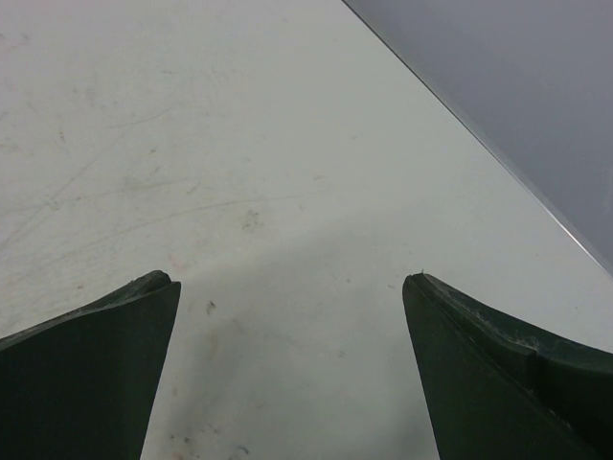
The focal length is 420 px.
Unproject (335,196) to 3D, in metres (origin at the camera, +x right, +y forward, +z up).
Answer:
(0.018, 0.254, 0.020)

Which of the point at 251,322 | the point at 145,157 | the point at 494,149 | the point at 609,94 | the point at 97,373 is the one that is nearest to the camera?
the point at 97,373

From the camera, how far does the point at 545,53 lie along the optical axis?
0.299 meters

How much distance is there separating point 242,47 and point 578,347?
310mm

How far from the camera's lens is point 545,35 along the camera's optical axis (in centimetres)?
29.6

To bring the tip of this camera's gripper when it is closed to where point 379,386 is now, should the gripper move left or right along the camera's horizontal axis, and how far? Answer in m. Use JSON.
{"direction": "right", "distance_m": 0.040}

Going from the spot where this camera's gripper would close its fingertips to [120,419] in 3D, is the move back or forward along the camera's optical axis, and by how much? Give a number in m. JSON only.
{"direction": "back", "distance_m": 0.047}

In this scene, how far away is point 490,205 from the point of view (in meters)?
0.271

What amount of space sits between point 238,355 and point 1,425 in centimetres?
13.6

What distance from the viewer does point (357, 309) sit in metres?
0.216

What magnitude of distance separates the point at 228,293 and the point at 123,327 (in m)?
0.107

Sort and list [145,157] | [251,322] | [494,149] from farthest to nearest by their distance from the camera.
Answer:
[494,149]
[145,157]
[251,322]

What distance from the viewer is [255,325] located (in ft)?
0.664

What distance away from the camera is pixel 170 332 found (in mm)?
142

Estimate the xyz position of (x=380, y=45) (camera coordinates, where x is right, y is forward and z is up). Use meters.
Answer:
(0.063, 0.354, 0.157)

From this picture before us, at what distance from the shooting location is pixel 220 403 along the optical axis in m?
0.180

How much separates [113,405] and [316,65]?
0.947ft

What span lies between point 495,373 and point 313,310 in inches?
5.21

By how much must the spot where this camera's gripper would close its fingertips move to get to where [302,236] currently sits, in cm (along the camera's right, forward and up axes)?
(0.3, 8.6, 1.5)

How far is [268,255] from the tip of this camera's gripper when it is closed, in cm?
7.7

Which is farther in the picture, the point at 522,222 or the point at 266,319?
the point at 522,222

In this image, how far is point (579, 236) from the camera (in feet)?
0.953

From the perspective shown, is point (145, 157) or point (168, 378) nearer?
point (168, 378)

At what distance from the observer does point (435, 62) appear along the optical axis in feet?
1.262

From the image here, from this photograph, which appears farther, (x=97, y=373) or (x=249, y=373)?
(x=249, y=373)

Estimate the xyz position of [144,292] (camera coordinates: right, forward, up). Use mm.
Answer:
(-47, 118, -18)

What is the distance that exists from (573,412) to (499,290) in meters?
0.188
